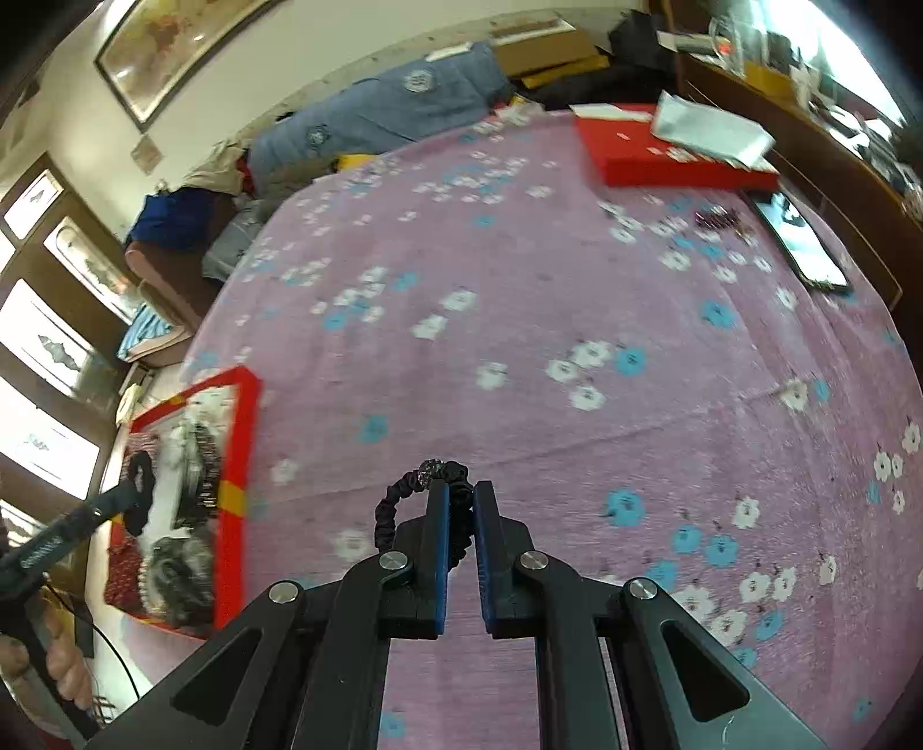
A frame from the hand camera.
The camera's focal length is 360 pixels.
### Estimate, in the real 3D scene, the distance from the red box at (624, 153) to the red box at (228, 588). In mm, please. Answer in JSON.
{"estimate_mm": 560}

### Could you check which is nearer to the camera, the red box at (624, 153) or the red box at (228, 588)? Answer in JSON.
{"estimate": "red box at (228, 588)"}

